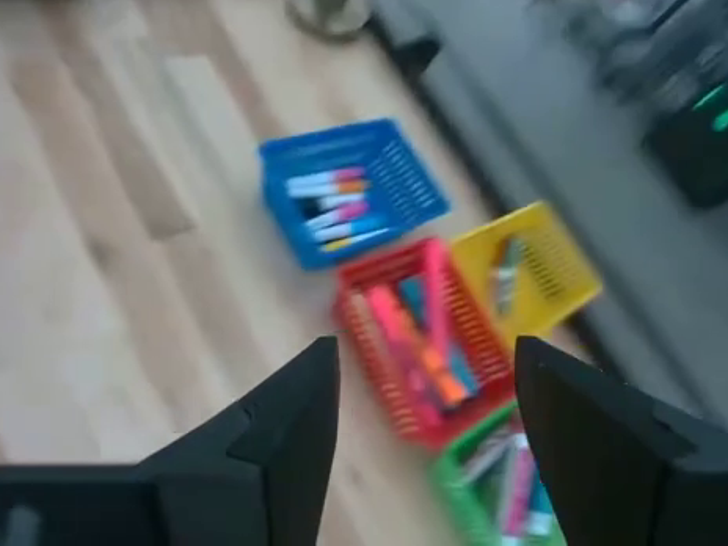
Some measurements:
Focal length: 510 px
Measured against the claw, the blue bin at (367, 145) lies left.
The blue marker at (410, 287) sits thirty-five centimetres from the gripper's fingertips.
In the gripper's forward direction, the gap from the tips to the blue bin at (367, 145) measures forty-three centimetres.
